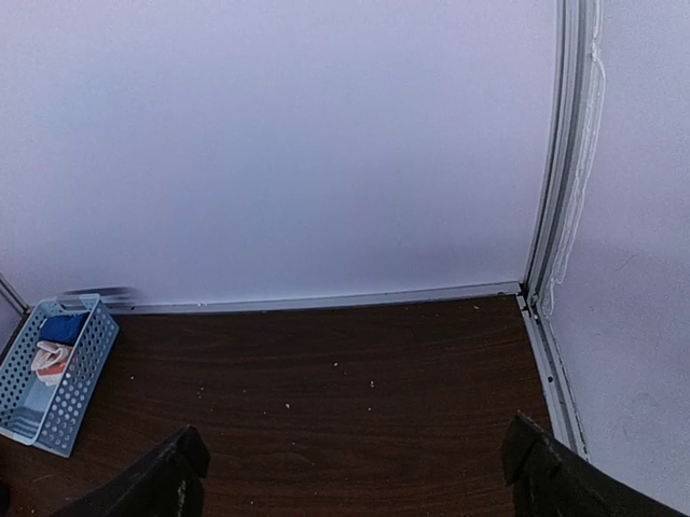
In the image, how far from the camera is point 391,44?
0.332 m

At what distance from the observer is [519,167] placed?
0.415 metres

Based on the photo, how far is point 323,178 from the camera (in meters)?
0.442

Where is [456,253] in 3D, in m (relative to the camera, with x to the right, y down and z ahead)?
(0.152, -0.004, 0.508)

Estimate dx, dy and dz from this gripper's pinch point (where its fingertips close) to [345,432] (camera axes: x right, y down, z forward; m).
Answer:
(-0.007, 0.156, 0.311)

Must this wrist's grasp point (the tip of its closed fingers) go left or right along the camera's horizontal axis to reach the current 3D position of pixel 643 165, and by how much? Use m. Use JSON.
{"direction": "right", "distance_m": 0.261}

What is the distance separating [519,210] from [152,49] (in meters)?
0.506

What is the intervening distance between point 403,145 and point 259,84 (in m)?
0.179

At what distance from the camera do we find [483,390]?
0.411 metres

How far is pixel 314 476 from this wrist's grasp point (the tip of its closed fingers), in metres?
0.339

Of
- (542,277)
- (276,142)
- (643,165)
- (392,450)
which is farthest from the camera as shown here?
(542,277)

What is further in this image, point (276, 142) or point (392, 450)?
point (276, 142)

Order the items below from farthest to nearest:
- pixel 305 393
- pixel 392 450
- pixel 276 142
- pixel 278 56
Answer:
pixel 305 393, pixel 276 142, pixel 392 450, pixel 278 56

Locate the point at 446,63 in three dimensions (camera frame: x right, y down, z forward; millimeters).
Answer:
(102, -204, 340)

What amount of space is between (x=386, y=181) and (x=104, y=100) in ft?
1.278

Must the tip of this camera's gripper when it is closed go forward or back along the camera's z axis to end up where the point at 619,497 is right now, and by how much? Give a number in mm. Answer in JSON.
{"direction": "back", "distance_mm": 44}

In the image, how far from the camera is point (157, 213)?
49.0 cm

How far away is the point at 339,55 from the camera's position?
1.127 feet

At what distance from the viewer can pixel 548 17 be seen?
11.44 inches

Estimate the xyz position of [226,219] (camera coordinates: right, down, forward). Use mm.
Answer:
(-173, -52, 491)

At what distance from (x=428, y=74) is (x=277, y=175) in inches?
8.55

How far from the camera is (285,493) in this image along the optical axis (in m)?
0.352

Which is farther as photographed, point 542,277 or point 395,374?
point 542,277

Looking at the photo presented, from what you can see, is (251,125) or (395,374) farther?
(395,374)

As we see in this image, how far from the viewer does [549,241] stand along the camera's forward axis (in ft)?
1.502

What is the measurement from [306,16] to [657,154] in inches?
13.95

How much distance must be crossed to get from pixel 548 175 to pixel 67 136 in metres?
0.671
